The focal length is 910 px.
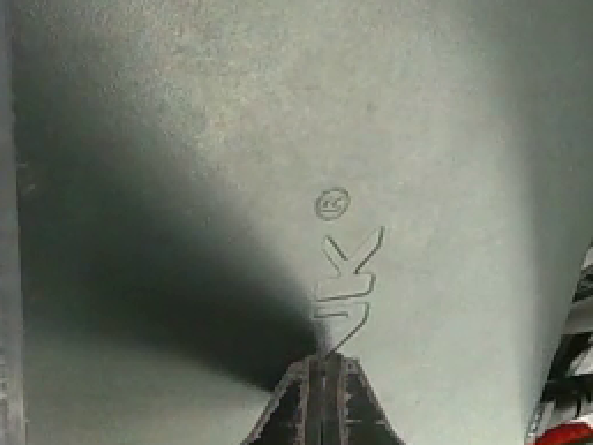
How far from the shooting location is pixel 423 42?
127 millimetres

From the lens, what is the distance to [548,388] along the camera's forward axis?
20.3 cm

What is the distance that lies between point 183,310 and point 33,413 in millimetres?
26

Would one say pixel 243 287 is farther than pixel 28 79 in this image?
Yes

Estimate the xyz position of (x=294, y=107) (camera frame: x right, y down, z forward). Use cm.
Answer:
(0.0, -1.6, 12.4)

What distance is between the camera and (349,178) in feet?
0.44

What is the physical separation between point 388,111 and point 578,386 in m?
0.10

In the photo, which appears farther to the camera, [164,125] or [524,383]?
[524,383]

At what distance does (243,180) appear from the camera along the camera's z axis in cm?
12.6

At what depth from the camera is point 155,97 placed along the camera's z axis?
11.6 centimetres

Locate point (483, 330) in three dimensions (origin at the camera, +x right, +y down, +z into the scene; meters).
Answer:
(0.034, 0.020, 0.163)

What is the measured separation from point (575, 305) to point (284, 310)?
2.93 inches

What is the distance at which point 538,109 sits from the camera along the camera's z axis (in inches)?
5.62

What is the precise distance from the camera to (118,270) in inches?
4.94

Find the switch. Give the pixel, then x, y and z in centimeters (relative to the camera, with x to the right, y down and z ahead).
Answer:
(275, 171), at (-0.3, -0.7, 12.8)

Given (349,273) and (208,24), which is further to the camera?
(349,273)

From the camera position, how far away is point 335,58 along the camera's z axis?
12.3 cm

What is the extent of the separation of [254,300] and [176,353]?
0.56 inches
